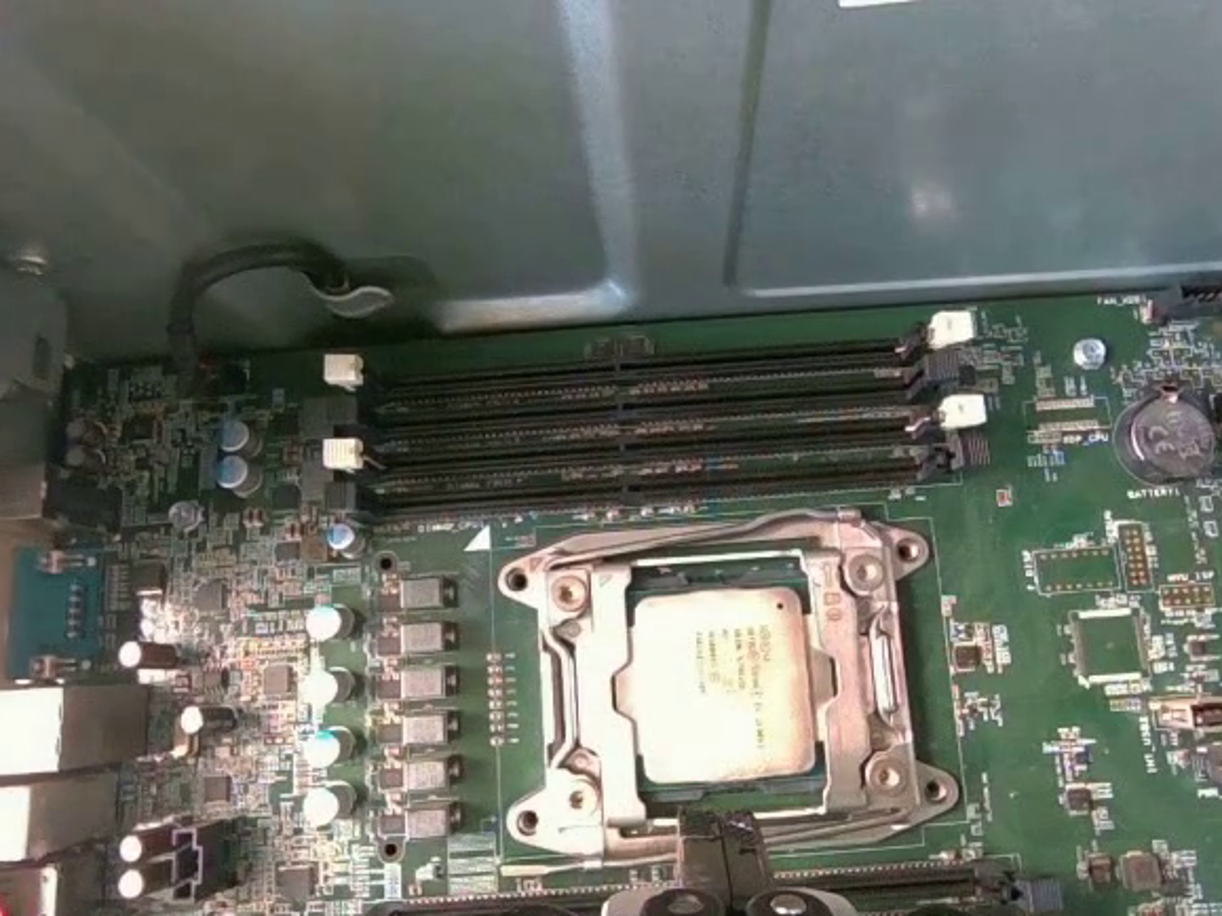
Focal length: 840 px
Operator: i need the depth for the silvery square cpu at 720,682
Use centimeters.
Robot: About 18.9cm from the camera.
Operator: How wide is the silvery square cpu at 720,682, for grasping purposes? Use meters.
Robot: About 0.041m.
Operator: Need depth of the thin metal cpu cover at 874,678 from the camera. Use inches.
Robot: Roughly 7.5in.
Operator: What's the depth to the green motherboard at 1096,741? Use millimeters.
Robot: Its depth is about 193mm.
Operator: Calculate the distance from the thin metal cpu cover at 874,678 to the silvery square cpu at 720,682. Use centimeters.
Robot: Estimated: 3.5cm.
